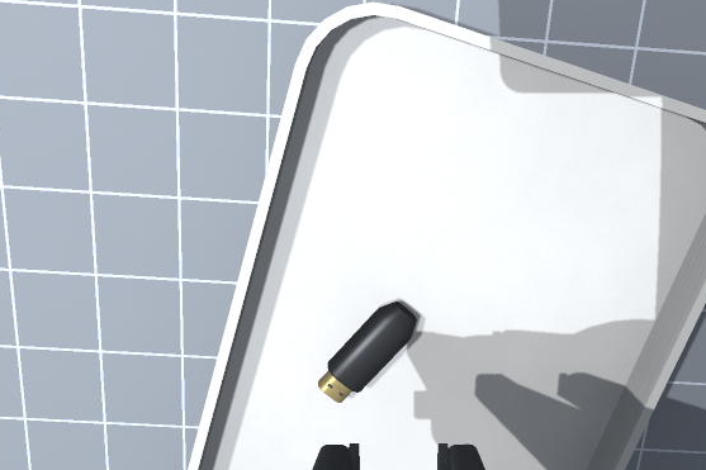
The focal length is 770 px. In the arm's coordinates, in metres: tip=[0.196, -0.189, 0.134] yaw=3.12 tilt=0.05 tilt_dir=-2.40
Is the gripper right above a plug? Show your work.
Plug: at (368, 351)
Where the gripper would land: (388, 326)
Offset right in the picture ≈ -0.007 m
Offset up in the picture ≈ -0.009 m
Picture right, in the arm's axes = (cos(yaw), sin(yaw)) = (cos(3.12), sin(3.12)) = (-1.000, 0.022)
Picture up, in the arm's axes = (-sin(yaw), cos(yaw)) = (-0.022, -1.000)
Move = offset right × picture right + offset up × picture up = -0.007 × (-1.000, 0.022) + (-0.009) × (-0.022, -1.000) = (0.007, 0.009) m
Target = tip + move = (0.196, -0.189) + (0.007, 0.009) = (0.203, -0.180) m
Distance to move = √(0.007² + 0.009²) = 0.011 m
Lined up (within 0.02 m)? 0.011 < 0.02, so yes
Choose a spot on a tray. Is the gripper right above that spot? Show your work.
Tray: at (503, 284)
Where the gripper would land: (388, 326)
Offset right in the picture ≈ 0.041 m
Offset up in the picture ≈ 0.011 m
Picture right, in the arm's axes = (cos(yaw), sin(yaw)) = (cos(3.12), sin(3.12)) = (-1.000, 0.022)
Picture up, in the arm's axes = (-sin(yaw), cos(yaw)) = (-0.022, -1.000)
Move = offset right × picture right + offset up × picture up = 0.041 × (-1.000, 0.022) + 0.011 × (-0.022, -1.000) = (-0.041, -0.010) m
Target = tip + move = (0.196, -0.189) + (-0.041, -0.010) = (0.155, -0.199) m
Distance to move = √((-0.041)² + (-0.010)²) = 0.042 m
Lined up (within 0.02 m)? 0.042 ≥ 0.02, so no
